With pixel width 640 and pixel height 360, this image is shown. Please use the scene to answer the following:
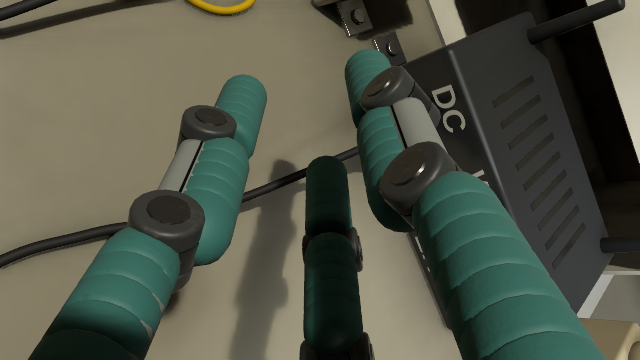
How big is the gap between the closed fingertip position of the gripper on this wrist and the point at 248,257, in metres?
0.094

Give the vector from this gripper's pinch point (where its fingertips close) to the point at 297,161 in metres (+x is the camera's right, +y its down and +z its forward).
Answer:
(-0.010, 0.006, 0.097)

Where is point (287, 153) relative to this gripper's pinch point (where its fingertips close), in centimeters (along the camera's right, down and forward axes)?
(-1.5, 0.2, 9.4)

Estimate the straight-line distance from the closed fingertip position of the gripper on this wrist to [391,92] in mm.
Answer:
48

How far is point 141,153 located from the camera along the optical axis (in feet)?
0.693

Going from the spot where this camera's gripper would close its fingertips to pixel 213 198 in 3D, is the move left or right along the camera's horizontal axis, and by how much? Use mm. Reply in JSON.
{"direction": "left", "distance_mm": 21}

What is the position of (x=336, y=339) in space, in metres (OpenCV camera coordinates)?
(0.004, 0.040, 0.122)

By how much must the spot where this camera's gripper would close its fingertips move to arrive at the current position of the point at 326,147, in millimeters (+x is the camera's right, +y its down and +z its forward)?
(6, -2, 112)

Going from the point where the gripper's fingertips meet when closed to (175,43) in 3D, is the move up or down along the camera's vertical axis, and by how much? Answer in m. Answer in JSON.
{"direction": "up", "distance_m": 0.047}

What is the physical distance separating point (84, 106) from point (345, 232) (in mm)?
122

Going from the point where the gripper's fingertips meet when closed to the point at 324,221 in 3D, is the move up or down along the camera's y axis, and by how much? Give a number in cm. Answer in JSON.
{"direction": "down", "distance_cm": 3.0}

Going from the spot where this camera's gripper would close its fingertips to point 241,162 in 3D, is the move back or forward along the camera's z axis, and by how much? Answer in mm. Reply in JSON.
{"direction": "back", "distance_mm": 40}

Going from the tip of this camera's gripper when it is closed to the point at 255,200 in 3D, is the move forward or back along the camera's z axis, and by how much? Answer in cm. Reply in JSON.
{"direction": "forward", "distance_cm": 7.7}

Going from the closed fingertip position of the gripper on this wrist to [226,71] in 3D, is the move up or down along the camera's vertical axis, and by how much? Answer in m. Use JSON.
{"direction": "up", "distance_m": 0.038}

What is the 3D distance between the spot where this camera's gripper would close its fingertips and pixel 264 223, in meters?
0.091

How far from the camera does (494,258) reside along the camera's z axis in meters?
0.068

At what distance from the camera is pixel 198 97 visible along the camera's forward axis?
0.232 meters

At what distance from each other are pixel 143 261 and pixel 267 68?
187 mm

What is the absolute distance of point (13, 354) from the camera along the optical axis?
0.173 meters

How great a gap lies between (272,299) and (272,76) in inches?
4.56
